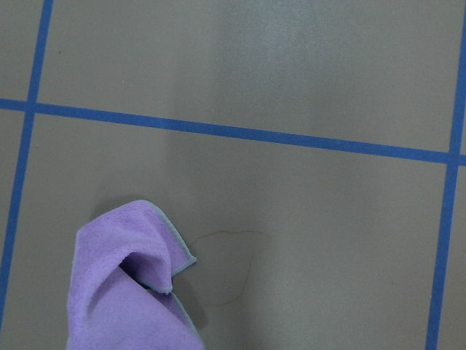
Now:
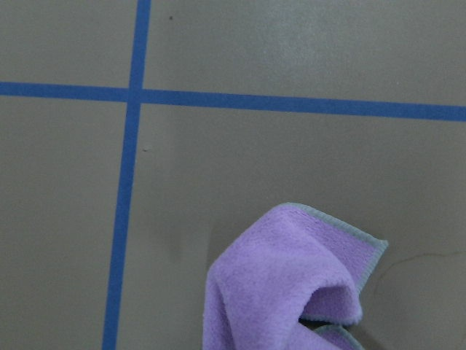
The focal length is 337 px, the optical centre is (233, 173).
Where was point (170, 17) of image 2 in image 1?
[59, 52]
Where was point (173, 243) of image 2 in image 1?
[51, 215]
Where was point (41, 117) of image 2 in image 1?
out of view
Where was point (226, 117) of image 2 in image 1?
[94, 127]
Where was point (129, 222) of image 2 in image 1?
[21, 198]
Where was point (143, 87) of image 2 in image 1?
[38, 101]
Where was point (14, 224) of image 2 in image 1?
out of view
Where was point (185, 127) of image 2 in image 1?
[65, 132]
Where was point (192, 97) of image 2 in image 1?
[71, 111]
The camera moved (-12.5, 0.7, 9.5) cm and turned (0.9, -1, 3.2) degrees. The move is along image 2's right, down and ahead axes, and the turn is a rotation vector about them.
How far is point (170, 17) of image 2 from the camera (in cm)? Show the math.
In image 1: (59, 52)
Lens distortion: small
With the camera's turn undone = (59, 52) rotated by (-0.9, 1, -3.2) degrees = (61, 69)
Disparity in x = 61 − 170 = -109 px
Pixels from centre = 61 − 233 = -172 px
Depth = (focal length × move right − pixels from centre × move ahead) / disparity = (337 × (-12.5) − (-172) × 9.5) / (-109) = (-4212.5 − (-1634)) / (-109) = -2578.5 / (-109) = 23.7 cm
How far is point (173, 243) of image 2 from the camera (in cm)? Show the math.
In image 1: (51, 215)
Lens distortion: small
With the camera's turn undone = (51, 215) rotated by (-0.9, 1, -3.2) degrees = (61, 230)
Disparity in x = 61 − 173 = -112 px
Pixels from centre = 61 − 233 = -172 px
Depth = (focal length × move right − pixels from centre × move ahead) / disparity = (337 × (-12.5) − (-172) × 9.5) / (-112) = (-4212.5 − (-1634)) / (-112) = -2578.5 / (-112) = 23.0 cm
